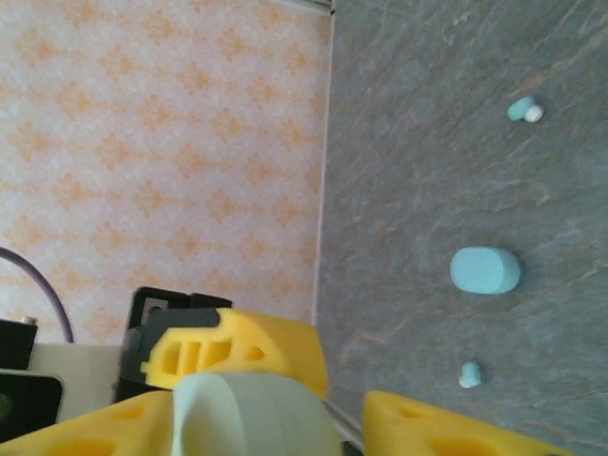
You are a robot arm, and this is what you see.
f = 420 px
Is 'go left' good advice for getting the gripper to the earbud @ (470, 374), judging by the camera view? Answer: No.
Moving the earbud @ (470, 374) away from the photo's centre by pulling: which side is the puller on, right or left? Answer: Right.
